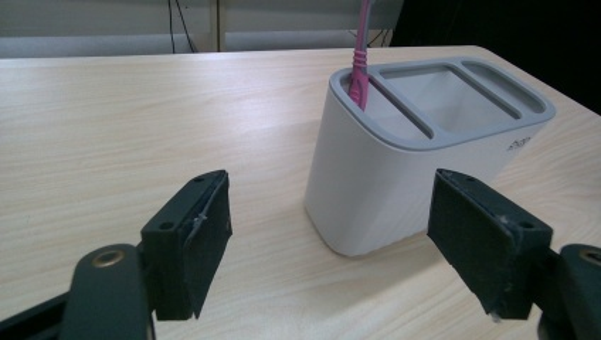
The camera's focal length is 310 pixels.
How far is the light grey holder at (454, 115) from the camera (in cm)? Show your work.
Real span: about 17.7 cm
Opposite edges: (307, 205), (494, 65)
Apparent span = sqrt((494 - 307)^2 + (205 - 65)^2) = 234 px
Depth = focal length * real span / apparent span = 310 * 17.7 / 234 = 23.4 cm
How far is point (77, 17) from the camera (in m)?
1.140
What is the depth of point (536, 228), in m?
0.065
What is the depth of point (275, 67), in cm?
41.2
